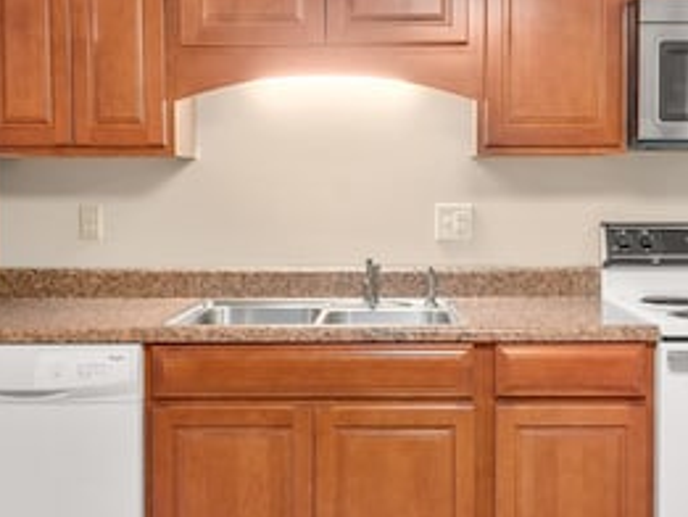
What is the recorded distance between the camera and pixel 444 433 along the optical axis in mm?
2547

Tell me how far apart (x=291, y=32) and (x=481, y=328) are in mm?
1057

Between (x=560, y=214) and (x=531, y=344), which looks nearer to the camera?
(x=531, y=344)

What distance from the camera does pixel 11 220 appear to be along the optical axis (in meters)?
3.18

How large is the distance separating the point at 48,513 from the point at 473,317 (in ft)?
4.21

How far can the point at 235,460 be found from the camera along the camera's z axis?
2575 mm

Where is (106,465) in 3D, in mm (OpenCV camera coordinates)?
(-633, 548, 2533)

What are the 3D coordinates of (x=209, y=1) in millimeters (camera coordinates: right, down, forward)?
(-411, -788, 2754)

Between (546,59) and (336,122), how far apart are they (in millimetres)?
751

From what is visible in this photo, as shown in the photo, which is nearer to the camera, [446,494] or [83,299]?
[446,494]

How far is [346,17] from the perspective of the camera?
9.02ft

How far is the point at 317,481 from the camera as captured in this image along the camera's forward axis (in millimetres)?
2570

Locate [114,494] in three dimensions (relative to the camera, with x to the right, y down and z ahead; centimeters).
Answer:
(-61, 63, 254)

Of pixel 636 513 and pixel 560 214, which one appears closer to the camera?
pixel 636 513

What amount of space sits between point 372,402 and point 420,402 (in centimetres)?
13

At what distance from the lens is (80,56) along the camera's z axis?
2784mm

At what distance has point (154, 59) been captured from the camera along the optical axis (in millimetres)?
2779

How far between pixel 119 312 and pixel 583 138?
1519 millimetres

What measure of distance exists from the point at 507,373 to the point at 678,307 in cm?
64

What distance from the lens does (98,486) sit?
2.54 m

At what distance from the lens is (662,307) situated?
109 inches
